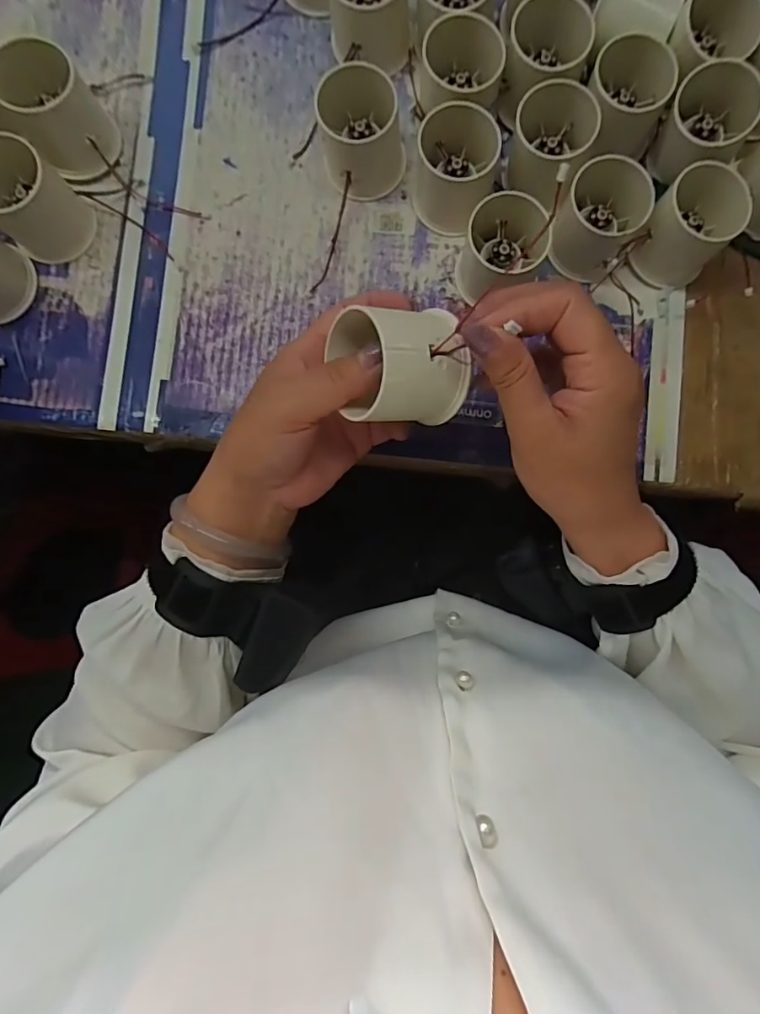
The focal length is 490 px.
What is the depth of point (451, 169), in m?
0.308
